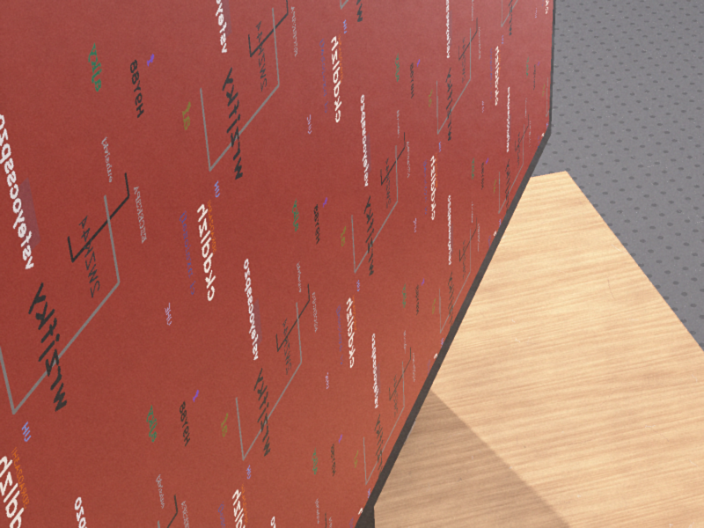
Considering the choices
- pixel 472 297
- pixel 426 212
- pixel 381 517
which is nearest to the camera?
pixel 426 212

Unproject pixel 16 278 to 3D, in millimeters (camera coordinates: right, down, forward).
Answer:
(-66, 3, 292)

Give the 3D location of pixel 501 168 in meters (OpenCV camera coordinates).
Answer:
(0.070, -0.045, 0.699)

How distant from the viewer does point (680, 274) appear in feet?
8.190

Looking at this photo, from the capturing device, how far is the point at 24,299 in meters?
0.297

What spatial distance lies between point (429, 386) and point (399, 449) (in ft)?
0.136

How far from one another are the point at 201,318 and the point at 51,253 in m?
0.084

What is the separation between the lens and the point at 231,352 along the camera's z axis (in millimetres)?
408

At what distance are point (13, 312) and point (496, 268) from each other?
27.22 inches

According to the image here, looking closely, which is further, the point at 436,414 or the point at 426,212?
the point at 436,414

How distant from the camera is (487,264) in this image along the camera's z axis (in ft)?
2.320

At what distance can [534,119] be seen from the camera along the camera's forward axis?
75.6 cm

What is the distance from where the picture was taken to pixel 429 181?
1.902 ft

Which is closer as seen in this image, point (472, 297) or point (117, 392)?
point (117, 392)

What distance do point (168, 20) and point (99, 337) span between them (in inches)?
2.90

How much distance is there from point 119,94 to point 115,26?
1.5 cm

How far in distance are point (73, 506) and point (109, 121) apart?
0.282 ft

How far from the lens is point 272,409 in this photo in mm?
447

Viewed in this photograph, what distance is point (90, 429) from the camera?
33.4 centimetres

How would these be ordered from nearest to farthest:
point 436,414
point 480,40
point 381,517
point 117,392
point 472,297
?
point 117,392
point 480,40
point 472,297
point 381,517
point 436,414

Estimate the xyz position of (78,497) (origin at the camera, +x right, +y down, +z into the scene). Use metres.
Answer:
(-0.061, 0.052, 0.333)

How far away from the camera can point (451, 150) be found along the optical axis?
23.76 inches
